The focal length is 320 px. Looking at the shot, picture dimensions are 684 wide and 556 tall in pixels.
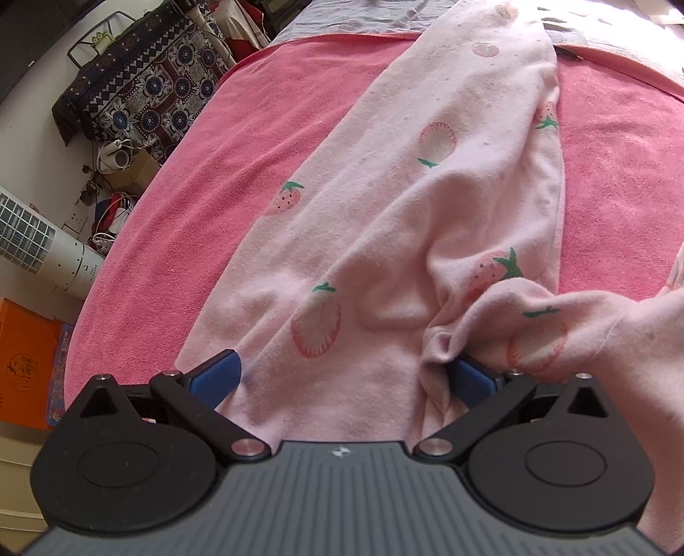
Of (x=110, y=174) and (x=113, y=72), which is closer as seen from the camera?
(x=113, y=72)

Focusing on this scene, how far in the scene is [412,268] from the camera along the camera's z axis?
14.8cm

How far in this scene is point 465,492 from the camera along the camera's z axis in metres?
0.046

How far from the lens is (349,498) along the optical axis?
0.153 ft

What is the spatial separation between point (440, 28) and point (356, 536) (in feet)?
1.233

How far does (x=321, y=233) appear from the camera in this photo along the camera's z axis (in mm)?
182

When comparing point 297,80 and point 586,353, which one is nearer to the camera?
point 586,353

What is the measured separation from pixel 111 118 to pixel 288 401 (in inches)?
46.74

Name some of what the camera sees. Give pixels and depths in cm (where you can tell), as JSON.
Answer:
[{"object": "pink strawberry pyjama trousers", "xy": [384, 239], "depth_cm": 14.7}, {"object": "patterned cloth", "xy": [141, 86], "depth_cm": 84.6}, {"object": "pink blanket", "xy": [240, 141], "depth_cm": 25.0}, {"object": "white tower fan", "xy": [38, 252]}]

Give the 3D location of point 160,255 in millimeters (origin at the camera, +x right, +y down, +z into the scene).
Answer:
(-139, -17, 215)

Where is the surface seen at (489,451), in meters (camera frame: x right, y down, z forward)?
(0.030, 0.036, 0.054)

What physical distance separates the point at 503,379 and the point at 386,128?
0.186m

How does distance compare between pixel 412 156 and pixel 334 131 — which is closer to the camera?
pixel 412 156

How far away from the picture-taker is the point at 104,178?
93.7 cm

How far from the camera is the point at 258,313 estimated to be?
168mm

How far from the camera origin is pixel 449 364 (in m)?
0.125

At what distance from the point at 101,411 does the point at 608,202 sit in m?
0.268

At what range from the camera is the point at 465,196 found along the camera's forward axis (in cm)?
14.9
